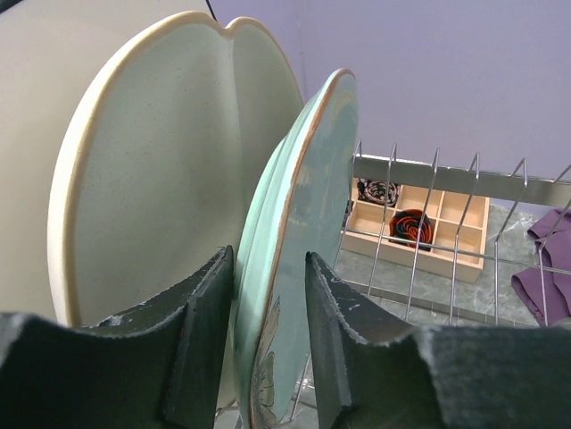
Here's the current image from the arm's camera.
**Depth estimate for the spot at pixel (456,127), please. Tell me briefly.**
62.5 centimetres from the camera.

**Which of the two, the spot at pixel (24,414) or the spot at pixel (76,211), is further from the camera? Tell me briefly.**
The spot at pixel (76,211).

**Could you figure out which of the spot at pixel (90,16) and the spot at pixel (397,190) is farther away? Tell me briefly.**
The spot at pixel (397,190) is deeper.

